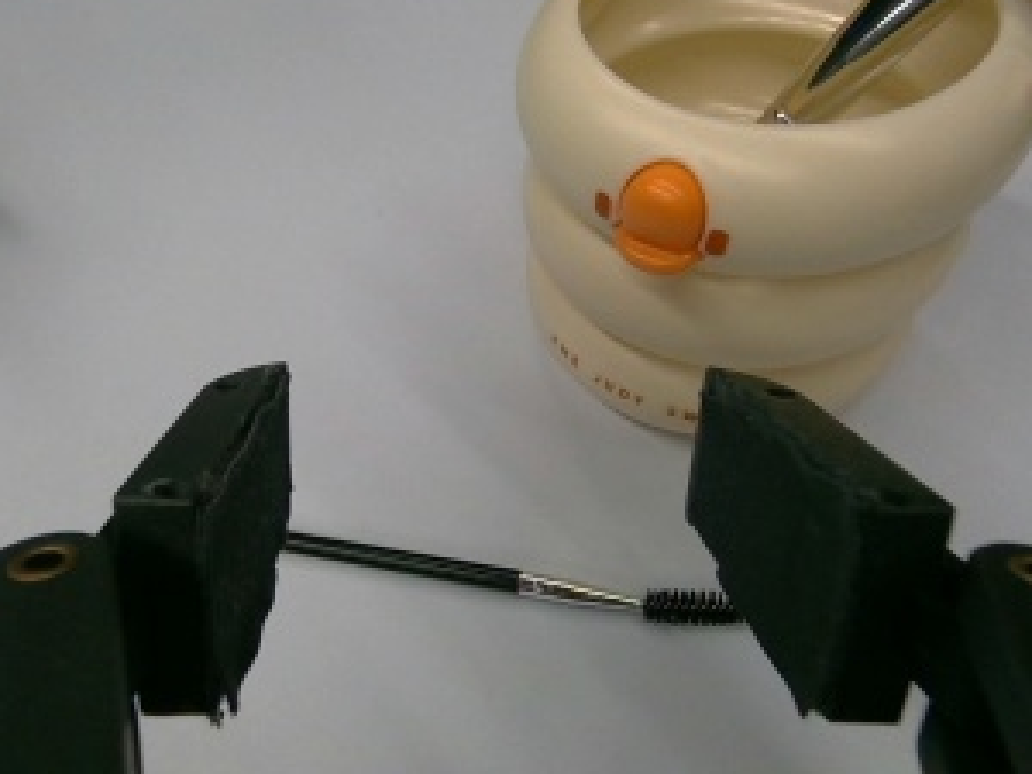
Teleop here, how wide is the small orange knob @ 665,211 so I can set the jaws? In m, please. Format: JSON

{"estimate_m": 0.015}

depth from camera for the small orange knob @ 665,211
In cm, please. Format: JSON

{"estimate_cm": 13.4}

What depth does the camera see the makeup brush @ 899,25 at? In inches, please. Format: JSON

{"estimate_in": 5.8}

